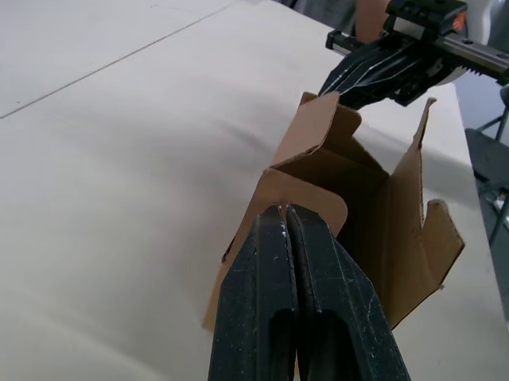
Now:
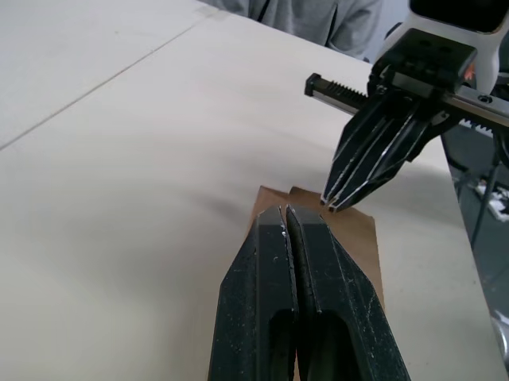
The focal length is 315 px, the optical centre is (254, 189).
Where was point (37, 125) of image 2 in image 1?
[77, 79]
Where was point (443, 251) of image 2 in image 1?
hidden
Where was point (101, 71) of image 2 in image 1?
[138, 38]
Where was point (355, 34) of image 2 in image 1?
hidden
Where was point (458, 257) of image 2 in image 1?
[474, 246]
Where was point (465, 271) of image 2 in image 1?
[480, 260]
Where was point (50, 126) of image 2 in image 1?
[89, 82]
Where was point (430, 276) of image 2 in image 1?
hidden
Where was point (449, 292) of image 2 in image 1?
[463, 277]
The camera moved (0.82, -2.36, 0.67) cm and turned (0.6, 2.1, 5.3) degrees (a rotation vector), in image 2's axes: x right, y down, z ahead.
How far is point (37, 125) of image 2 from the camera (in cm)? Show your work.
In image 1: (77, 79)
Lens distortion: small
Without the rotation = (77, 79) rotated by (-0.6, -2.1, -5.3) degrees = (53, 98)
Disparity in y = 98 - 125 = -27 px
Pixels from centre = 98 - 189 = -91 px
Depth = (focal length * move down - pixels from centre * move ahead) / disparity = (315 * (-2.36) - (-91) * 0.67) / (-27) = (-743.4 - (-60.97)) / (-27) = -682.43 / (-27) = 25.3 cm
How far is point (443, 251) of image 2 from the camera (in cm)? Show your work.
In image 1: hidden, so can't triangulate
Depth by eye ~ 27.1 cm
